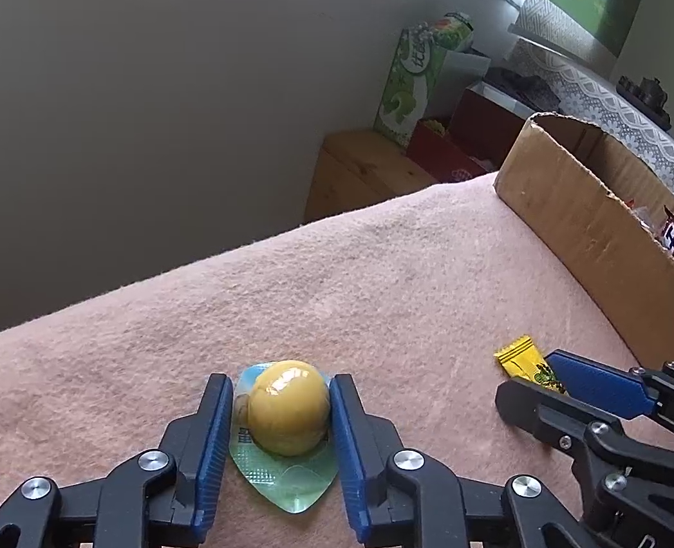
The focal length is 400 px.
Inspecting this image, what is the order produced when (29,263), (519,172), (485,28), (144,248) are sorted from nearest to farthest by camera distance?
(519,172), (29,263), (144,248), (485,28)

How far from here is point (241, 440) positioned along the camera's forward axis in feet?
0.360

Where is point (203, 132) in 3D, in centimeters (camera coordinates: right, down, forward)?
(-20.5, -22.5, 57.0)

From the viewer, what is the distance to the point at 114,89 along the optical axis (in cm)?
41.9

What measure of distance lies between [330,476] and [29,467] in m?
0.094

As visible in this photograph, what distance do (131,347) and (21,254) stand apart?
0.539 meters

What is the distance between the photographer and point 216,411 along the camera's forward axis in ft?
0.311

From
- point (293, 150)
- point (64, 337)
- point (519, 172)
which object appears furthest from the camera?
point (293, 150)

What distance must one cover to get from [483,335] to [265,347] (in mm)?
98

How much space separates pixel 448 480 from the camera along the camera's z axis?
0.071 m

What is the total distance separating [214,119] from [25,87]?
301mm

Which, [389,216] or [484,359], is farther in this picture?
[389,216]

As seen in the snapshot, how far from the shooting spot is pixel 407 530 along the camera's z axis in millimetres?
65

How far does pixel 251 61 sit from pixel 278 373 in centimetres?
56.1

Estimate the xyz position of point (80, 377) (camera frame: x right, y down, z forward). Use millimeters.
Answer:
(-84, 35, 108)

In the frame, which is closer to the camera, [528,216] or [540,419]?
[540,419]

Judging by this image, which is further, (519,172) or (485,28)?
(485,28)

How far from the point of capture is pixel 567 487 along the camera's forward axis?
127mm

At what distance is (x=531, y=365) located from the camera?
158 millimetres

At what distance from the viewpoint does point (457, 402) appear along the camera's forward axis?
14.3cm

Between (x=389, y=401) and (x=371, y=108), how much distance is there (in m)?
0.777

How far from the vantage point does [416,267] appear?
7.36 inches

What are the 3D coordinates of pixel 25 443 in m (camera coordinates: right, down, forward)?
(-0.095, 0.053, 0.087)
